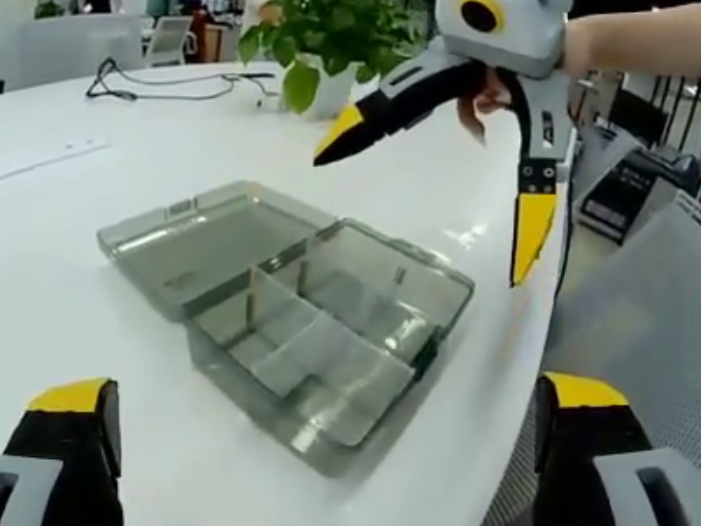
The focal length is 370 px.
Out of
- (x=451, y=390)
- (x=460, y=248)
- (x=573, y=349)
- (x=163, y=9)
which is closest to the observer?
(x=451, y=390)

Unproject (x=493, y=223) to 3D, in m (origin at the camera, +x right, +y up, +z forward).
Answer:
(0.187, 0.048, 0.457)

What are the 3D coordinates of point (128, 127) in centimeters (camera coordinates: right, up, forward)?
(-35.6, 21.1, 48.7)

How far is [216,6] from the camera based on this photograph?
3.949 m

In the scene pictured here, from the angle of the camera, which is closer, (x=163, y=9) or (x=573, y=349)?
(x=573, y=349)

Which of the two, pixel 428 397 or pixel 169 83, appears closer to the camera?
pixel 428 397

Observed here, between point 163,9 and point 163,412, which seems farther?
point 163,9

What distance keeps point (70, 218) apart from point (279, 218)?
208 millimetres

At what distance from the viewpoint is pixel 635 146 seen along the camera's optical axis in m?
0.993

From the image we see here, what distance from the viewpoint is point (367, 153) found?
1.873ft

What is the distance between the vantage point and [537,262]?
1.303ft

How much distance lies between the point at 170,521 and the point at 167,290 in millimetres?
138

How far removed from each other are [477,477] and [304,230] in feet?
0.741

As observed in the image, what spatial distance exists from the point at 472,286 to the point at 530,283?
0.151m

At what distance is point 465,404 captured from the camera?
0.735 feet

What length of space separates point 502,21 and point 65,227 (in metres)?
0.376

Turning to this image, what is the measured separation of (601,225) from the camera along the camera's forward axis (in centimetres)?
258.7

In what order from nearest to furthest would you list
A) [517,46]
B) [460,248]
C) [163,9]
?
[517,46] < [460,248] < [163,9]

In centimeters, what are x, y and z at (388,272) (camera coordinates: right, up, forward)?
(2.9, -0.8, 28.6)

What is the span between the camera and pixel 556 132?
0.180 m

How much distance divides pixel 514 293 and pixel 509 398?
0.132 metres

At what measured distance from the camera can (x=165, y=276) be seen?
22.1 cm

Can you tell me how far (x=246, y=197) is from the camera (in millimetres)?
331
